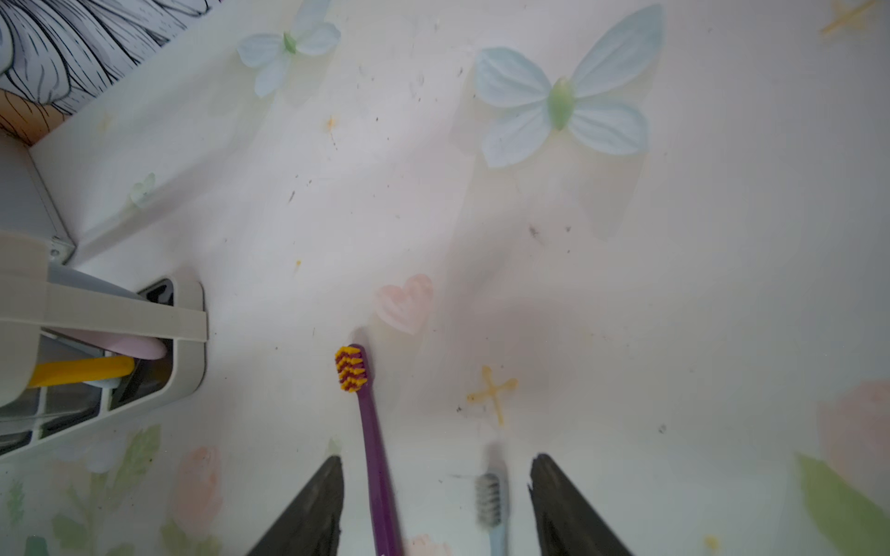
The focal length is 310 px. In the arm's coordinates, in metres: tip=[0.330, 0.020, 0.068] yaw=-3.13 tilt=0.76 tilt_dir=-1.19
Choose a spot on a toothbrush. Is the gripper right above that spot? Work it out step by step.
Toothbrush: pixel (353, 365)
Where the gripper would land: (481, 430)
Error right in the image ≈ -0.065 m
Error up in the image ≈ 0.029 m
Image right, in the arm's axes = (cos(yaw), sin(yaw)) = (cos(-3.13), sin(-3.13)) = (-1.000, -0.012)
Image up, in the arm's axes = (-sin(yaw), cos(yaw)) = (0.012, -1.000)
Move = error right * image right + error up * image up = -0.065 * (-1.000, -0.012) + 0.029 * (0.012, -1.000) = (0.065, -0.028) m
Goal = tip + move = (0.330, 0.020) + (0.065, -0.028) = (0.395, -0.008) m
Length of the move = sqrt(0.065^2 + (-0.028)^2) = 0.071 m
Lined up (within 0.02 m)? 0.071 >= 0.02, so no
